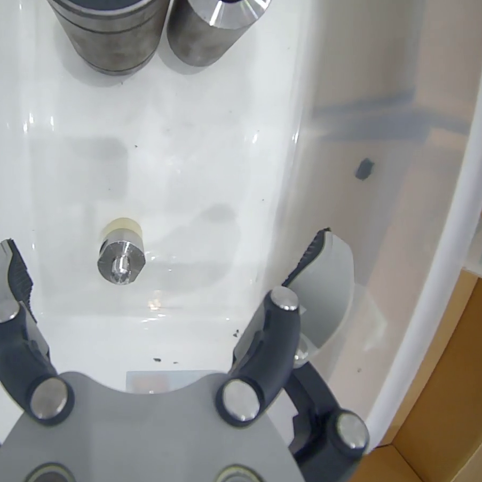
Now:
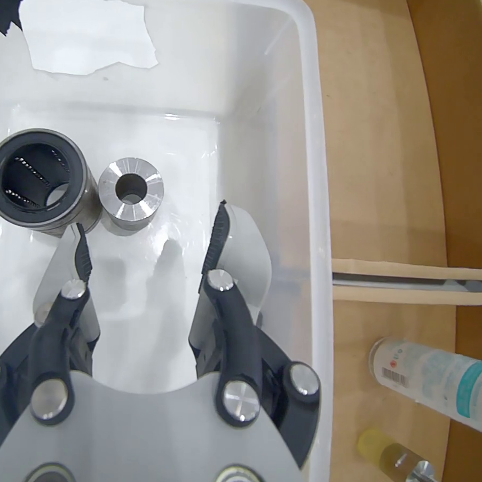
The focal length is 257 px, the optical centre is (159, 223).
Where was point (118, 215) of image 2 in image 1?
[212, 19]
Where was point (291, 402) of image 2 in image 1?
on the gripper
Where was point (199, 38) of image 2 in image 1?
out of view
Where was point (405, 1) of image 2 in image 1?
out of view
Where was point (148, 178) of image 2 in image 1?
out of view
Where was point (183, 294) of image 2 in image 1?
[252, 151]
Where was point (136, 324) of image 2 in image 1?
[198, 183]
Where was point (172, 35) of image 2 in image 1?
out of view
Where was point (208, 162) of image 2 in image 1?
out of view
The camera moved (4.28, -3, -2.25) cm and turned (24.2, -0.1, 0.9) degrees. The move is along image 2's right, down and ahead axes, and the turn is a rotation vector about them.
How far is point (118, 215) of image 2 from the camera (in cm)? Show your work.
Match in image 1: (212, 19)
Lens distortion: too large to triangulate
Depth by eye ≈ 14.6 cm
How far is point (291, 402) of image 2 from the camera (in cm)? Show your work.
Match in image 1: it moves with the camera, so can't triangulate
Depth by eye ≈ 6.2 cm
